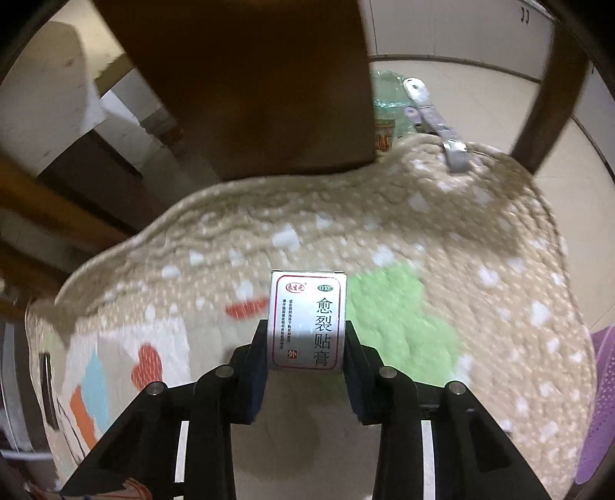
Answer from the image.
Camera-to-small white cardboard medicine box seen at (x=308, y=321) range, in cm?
9.8cm
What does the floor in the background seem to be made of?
Light-coloured tiles
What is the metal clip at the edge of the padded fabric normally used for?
It is used to hold a cloth or cover in place.
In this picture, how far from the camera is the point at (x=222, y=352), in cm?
14.6cm
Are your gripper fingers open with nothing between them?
No, they're holding something.
